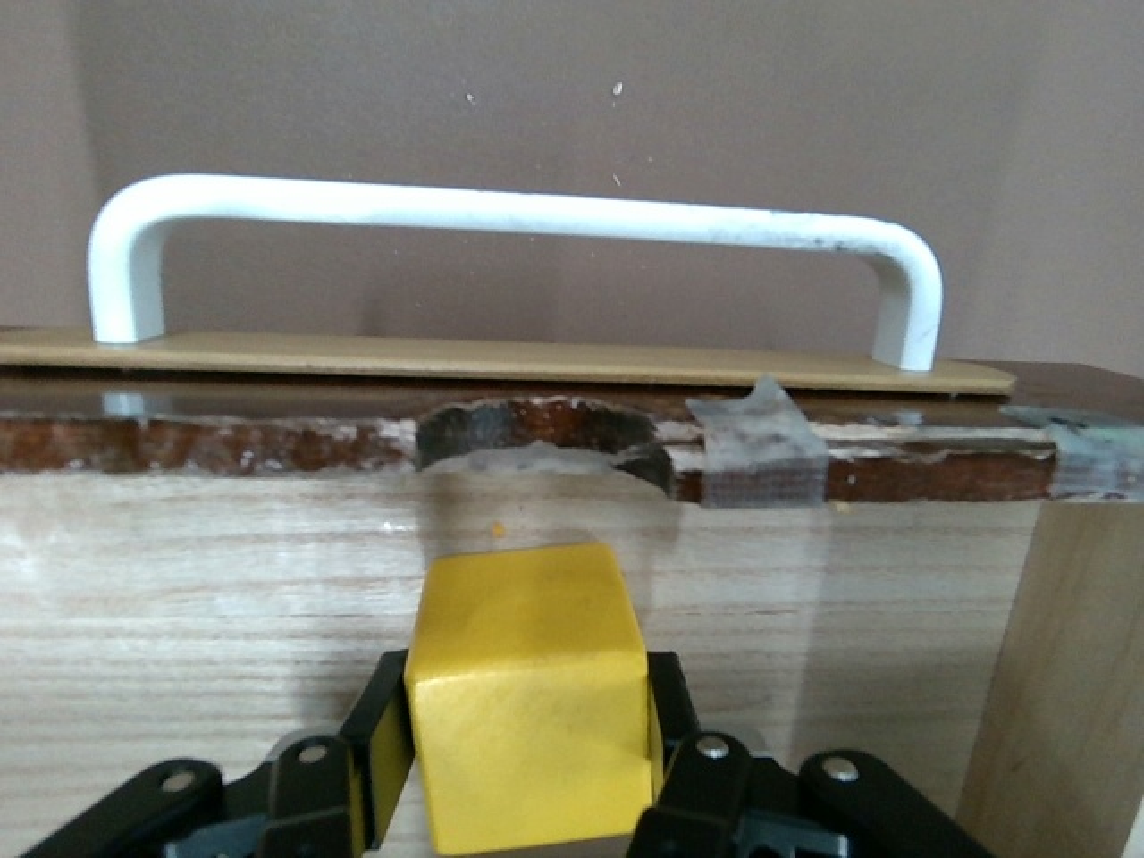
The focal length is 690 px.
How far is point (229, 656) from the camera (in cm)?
18.3
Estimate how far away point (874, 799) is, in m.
0.10
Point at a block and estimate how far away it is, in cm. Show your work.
Position in the image: (526, 671)
Edges: (412, 709), (647, 687)
Span in the image = √((647 - 412)² + (709 - 687)²) = 236 px
True span ≈ 4.9 cm
Distance = focal length × true span / span in the image = 690 × 4.9 / 236 = 14.3 cm
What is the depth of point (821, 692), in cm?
20.6
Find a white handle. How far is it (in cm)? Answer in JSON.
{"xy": [136, 218], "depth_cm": 12.1}
